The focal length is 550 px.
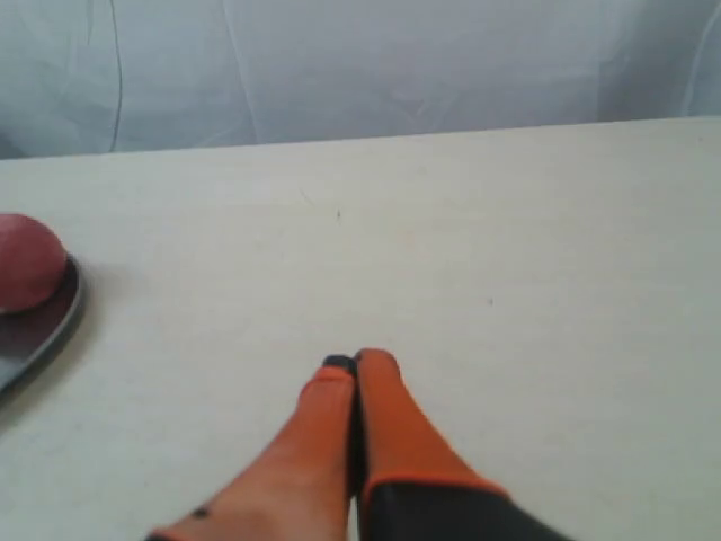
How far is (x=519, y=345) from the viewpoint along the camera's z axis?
0.356m

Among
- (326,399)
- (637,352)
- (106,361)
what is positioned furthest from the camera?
(106,361)

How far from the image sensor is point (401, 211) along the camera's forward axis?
0.511 meters

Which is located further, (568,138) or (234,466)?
(568,138)

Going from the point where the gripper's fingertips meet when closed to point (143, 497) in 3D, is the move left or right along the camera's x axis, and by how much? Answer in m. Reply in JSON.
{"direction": "left", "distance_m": 0.113}

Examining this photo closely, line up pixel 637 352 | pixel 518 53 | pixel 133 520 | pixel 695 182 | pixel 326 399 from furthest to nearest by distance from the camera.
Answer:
pixel 518 53 > pixel 695 182 > pixel 637 352 > pixel 133 520 > pixel 326 399

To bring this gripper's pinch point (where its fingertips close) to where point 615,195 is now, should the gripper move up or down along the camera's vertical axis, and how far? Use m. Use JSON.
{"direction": "up", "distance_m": 0.079}

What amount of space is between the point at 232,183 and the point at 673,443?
18.18 inches

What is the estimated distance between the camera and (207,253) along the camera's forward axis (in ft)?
1.600

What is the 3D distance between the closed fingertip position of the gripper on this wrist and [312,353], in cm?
25.4

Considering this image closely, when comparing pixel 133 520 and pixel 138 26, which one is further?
pixel 138 26

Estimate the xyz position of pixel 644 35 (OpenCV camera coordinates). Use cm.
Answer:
(34.1, -25.4, 66.8)

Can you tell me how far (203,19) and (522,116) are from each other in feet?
1.441

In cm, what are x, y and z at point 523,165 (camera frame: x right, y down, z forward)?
(16.4, -8.4, 55.8)

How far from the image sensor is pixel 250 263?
0.467 meters

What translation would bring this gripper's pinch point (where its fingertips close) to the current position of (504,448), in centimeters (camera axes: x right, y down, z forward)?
(7.7, 7.4, 17.6)

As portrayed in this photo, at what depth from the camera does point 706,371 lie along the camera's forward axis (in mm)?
324

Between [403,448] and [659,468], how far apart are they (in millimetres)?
257

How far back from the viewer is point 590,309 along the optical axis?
376 millimetres

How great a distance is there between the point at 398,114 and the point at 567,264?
0.416 meters

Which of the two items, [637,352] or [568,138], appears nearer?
[637,352]

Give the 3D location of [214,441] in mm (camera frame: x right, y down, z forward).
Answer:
(-83, 111, 321)

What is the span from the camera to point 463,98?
74.4cm

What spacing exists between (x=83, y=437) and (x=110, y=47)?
616 millimetres

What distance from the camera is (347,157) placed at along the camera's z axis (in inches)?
24.35

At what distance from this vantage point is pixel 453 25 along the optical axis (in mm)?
692

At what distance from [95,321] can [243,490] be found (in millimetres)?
404
